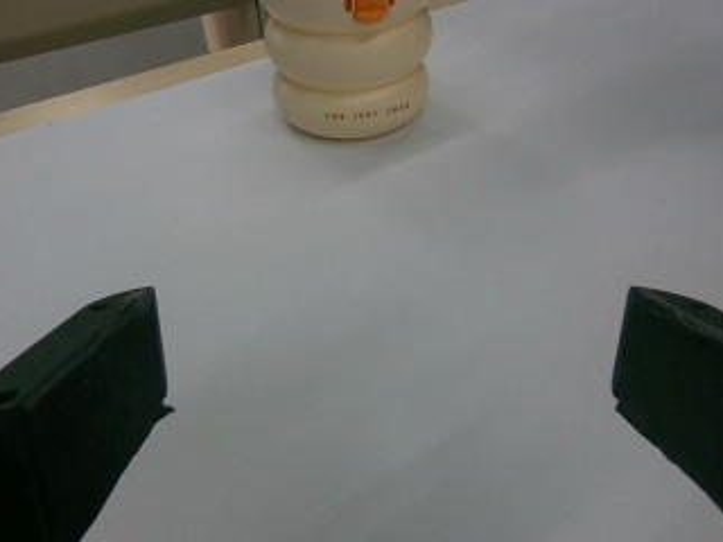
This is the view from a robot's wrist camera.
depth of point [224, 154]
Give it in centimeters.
30.5 cm

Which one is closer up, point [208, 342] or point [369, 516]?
point [369, 516]

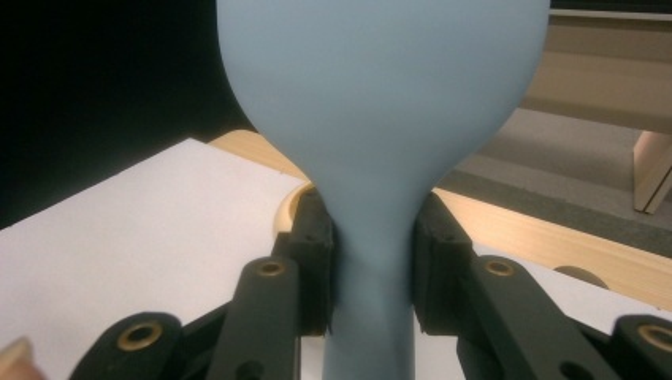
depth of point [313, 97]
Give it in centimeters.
6.3 cm

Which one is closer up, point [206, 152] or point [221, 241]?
point [221, 241]

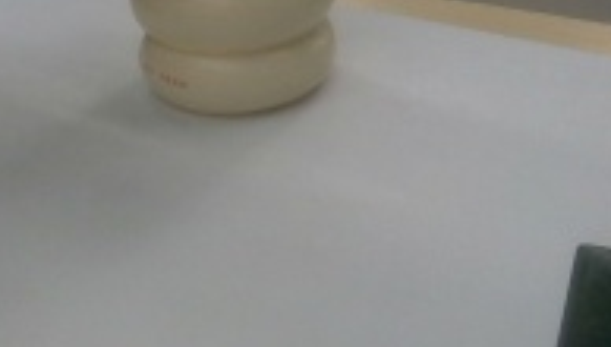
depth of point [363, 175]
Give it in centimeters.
30.1 cm

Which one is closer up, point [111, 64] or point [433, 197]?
point [433, 197]

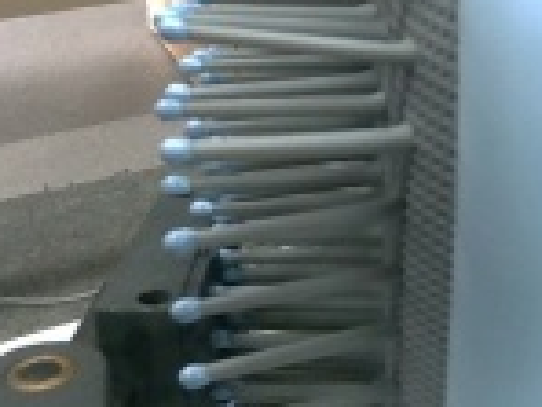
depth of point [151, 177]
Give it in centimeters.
161.7 cm

